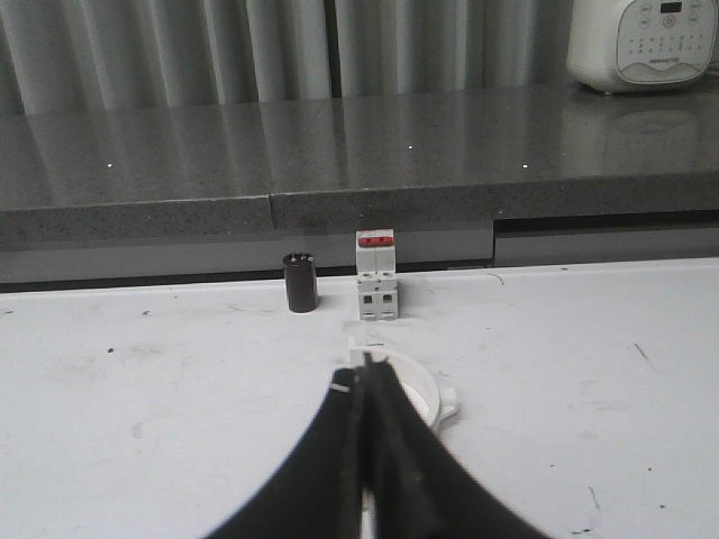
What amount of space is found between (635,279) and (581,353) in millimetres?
151

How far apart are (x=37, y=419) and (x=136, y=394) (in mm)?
69

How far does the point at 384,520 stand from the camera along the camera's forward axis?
0.221 ft

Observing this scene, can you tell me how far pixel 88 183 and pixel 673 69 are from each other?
0.846 metres

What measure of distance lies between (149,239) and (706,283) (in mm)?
556

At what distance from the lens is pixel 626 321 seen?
1.577 ft

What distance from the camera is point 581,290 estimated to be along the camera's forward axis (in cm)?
53.4

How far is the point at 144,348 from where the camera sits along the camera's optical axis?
1.609 ft

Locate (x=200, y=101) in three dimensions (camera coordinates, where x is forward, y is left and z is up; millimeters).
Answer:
(1184, 331, 330)

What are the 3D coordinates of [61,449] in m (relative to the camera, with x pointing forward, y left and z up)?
(0.381, 0.201, -0.132)

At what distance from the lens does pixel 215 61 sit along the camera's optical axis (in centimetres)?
112.4

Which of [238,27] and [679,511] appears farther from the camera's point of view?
[238,27]

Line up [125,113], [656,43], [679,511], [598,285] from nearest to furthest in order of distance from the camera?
[679,511], [598,285], [656,43], [125,113]

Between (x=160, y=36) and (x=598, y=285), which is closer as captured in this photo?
(x=598, y=285)

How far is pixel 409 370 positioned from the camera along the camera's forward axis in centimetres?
41.3

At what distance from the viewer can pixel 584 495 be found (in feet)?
1.048

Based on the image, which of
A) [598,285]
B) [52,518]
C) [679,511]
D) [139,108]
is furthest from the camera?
[139,108]

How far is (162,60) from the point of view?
3.671ft

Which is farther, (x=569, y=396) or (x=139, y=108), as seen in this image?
(x=139, y=108)

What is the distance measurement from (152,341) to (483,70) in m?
0.927

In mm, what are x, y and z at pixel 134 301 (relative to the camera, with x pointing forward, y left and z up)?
(572, 228, -46)

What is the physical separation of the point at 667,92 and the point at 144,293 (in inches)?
34.09

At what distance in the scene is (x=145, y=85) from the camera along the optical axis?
47.12 inches
